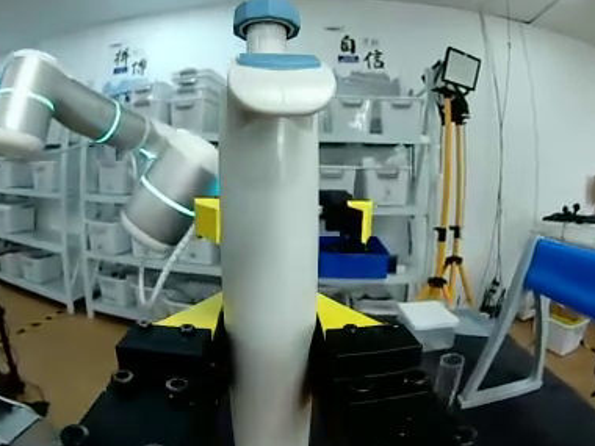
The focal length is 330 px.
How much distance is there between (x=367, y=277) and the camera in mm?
1892

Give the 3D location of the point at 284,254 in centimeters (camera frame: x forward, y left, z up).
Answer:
(7.8, 0.3, -0.7)

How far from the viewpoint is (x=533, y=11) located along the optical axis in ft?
6.386

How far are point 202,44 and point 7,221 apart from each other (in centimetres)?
239.9

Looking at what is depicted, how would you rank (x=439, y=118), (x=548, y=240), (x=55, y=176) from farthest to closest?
(x=55, y=176) → (x=439, y=118) → (x=548, y=240)

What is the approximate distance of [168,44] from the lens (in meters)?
2.380

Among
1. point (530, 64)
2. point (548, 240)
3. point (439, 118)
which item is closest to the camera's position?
point (548, 240)

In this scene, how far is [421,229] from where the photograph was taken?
90.73 inches

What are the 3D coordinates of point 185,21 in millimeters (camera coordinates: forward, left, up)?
(2351, 959, 1731)

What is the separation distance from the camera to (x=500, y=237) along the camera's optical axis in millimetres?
2380

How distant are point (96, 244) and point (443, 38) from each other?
10.429ft

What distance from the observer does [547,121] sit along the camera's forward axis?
89.44 inches

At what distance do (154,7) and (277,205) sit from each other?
123.63 inches

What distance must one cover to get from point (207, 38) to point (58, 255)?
7.819 ft

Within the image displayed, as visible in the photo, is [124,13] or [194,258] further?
[124,13]

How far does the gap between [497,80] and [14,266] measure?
4.639 meters

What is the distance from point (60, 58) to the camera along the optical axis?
2.436m

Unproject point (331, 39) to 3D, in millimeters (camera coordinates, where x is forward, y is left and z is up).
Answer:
(2299, -288, 1422)

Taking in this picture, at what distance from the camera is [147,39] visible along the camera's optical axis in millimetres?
2381

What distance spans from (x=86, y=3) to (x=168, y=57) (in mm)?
988

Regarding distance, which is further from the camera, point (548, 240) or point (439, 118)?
point (439, 118)

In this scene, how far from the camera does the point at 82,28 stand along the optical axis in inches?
94.00

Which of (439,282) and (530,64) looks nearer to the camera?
(439,282)
